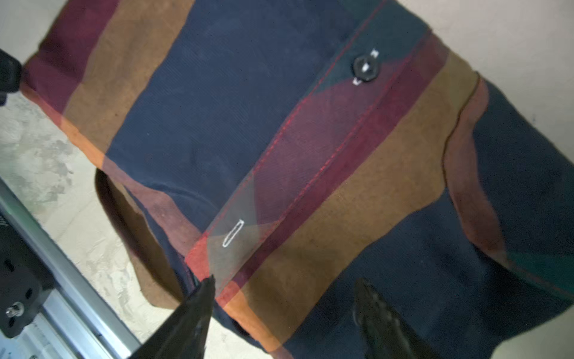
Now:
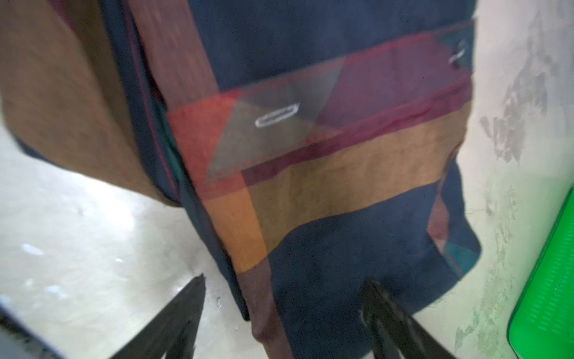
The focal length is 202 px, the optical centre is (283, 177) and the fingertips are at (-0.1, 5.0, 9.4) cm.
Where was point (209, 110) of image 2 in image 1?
[197, 253]
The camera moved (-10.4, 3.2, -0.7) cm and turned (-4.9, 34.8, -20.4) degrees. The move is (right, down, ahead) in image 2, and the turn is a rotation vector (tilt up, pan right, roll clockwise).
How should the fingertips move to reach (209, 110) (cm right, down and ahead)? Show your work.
Match in image 1: (197, 253)
Lens distortion: small
With the camera's turn undone = (197, 253) rotated by (4.9, -34.8, 20.4) degrees = (-74, 192)
Shift in x = -74 - 209 = -283 px
Pixels from centre = -74 - 283 = -357 px
Depth = (focal length * move right - pixels from centre * move ahead) / shift = (202 * (-10.4) - (-357) * (-0.7)) / (-283) = (-2100.8 - 249.9) / (-283) = -2350.7 / (-283) = 8.3 cm
Right of the camera: about -3.1 cm
Down from the camera: about -2.6 cm
From the fingertips = (right, down, depth) - fingertips = (-3.1, -2.6, 8.3) - (-0.1, 5.0, 9.4) = (-3.0, -7.6, -1.1) cm
Would the fingertips close on that exact spot? no
